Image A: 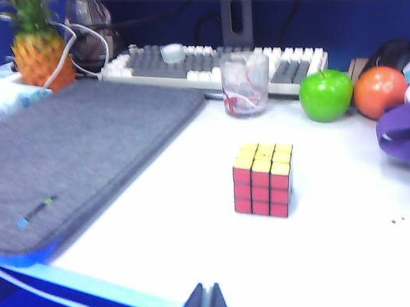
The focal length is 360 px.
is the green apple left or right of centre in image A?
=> right
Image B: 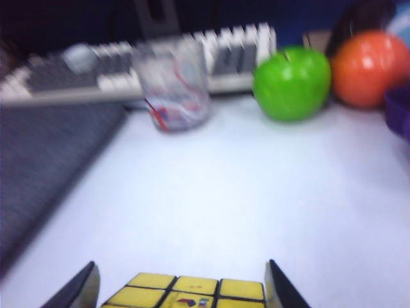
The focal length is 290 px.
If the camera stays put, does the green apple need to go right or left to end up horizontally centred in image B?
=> left
